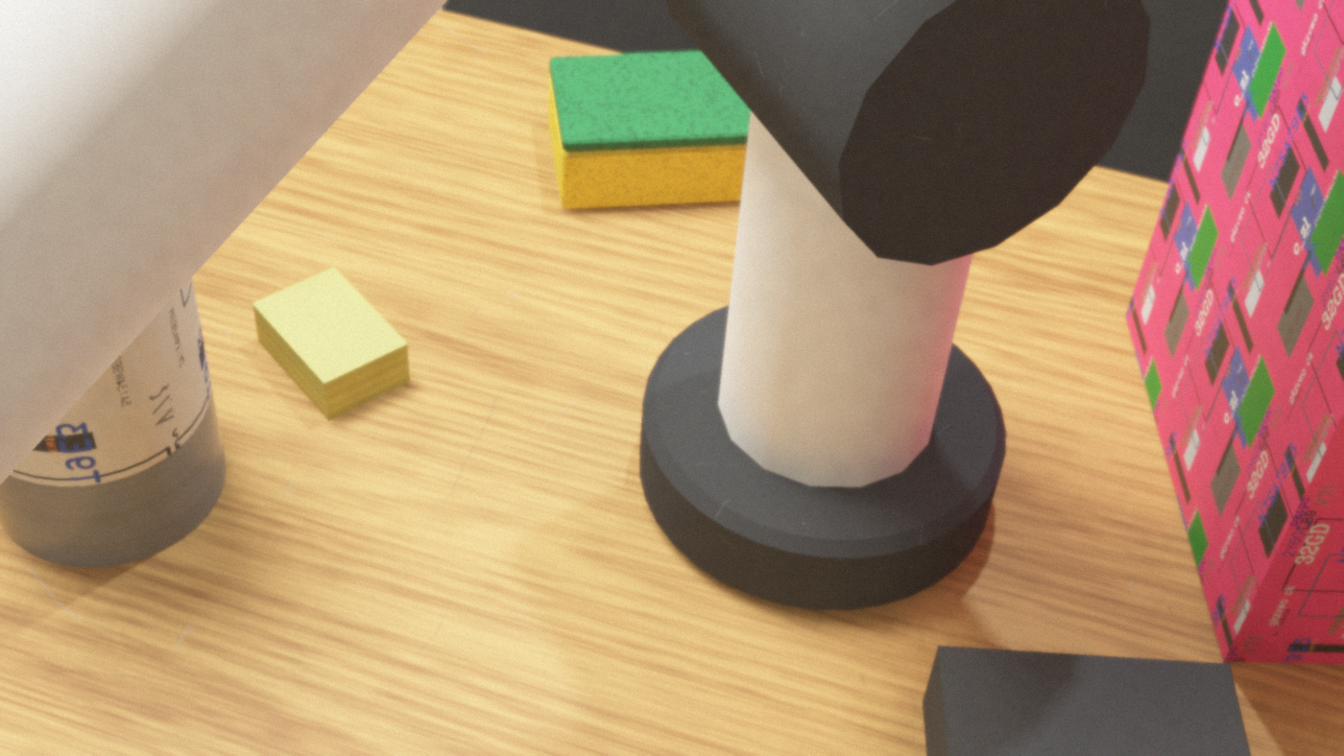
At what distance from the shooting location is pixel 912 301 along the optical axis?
507 millimetres

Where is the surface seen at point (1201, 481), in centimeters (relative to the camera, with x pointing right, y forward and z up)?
(17.9, 58.9, -3.5)

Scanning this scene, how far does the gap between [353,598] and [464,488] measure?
5.8 cm

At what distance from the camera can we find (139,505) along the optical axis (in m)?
0.552

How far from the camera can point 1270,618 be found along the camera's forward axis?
21.55 inches

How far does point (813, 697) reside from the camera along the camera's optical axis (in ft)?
1.790

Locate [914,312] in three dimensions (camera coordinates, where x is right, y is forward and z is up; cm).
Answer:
(7.1, 51.1, 1.9)

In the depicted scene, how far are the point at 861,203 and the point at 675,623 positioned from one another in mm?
178

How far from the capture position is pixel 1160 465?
62.4 cm

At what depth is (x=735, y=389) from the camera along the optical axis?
1.832ft

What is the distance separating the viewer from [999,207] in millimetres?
470

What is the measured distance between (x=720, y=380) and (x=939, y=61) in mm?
194

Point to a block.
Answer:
(331, 343)

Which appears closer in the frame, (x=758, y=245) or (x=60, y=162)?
(x=60, y=162)

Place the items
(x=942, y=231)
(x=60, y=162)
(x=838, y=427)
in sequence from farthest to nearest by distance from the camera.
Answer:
(x=838, y=427)
(x=942, y=231)
(x=60, y=162)

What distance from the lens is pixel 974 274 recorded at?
69.1 centimetres

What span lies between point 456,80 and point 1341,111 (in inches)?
15.61

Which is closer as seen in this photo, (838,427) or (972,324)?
(838,427)
